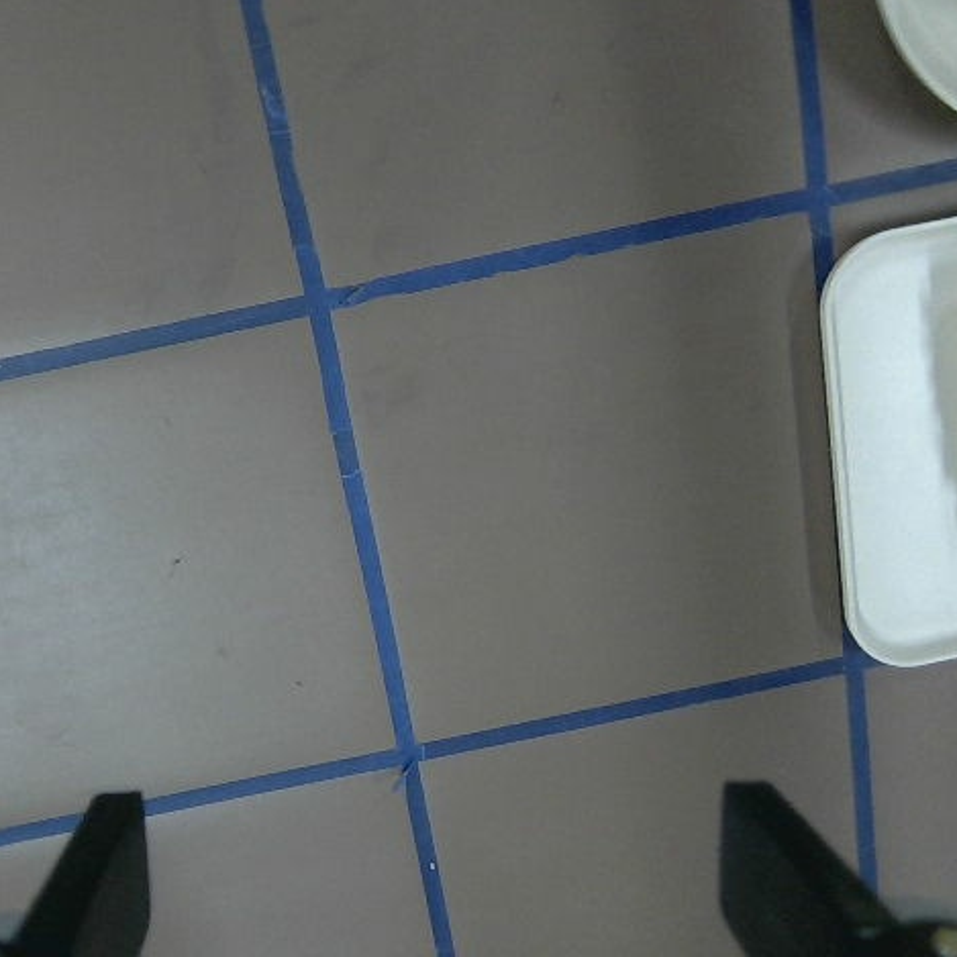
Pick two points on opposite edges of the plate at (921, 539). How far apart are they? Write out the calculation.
True size: about 22.5 cm
Edges: (914, 227), (914, 664)
Size in pixels = 664 - 227 = 437 px
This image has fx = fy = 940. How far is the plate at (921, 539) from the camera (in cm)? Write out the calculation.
Distance from the camera = focal length * true size / size in pixels = 940 * 22.5 / 437 = 48.4 cm
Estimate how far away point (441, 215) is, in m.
0.437
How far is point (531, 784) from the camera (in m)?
0.507
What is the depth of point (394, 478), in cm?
46.5
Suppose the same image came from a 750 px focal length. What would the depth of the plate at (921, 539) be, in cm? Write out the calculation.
Distance from the camera = focal length * true size / size in pixels = 750 * 22.5 / 437 = 38.6 cm
